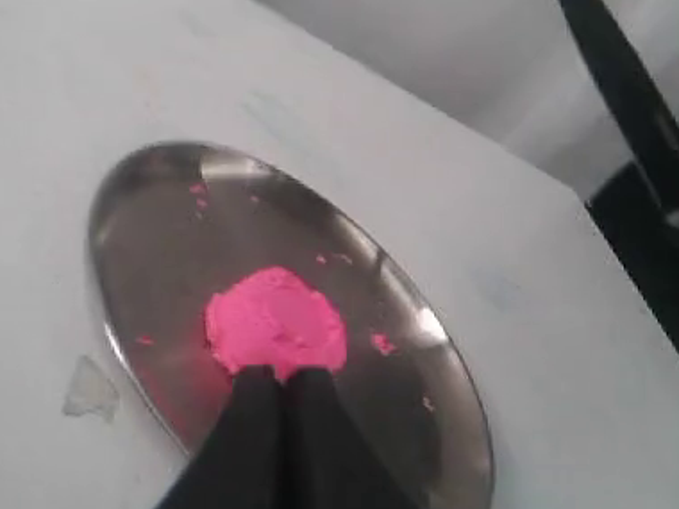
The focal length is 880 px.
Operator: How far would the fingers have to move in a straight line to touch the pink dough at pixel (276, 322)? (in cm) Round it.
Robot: Distance is 28 cm.
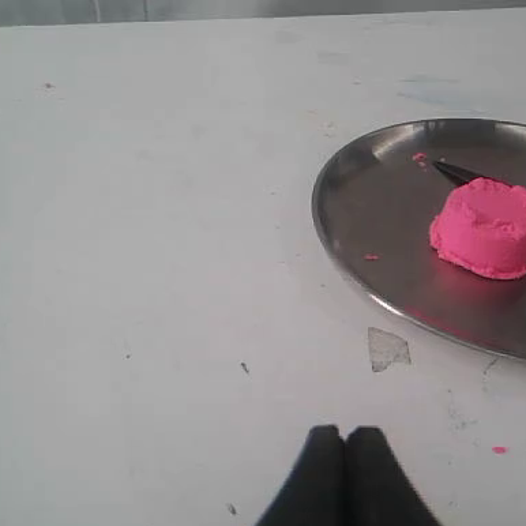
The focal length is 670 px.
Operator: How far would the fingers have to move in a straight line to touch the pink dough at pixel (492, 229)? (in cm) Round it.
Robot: Distance is 27 cm.
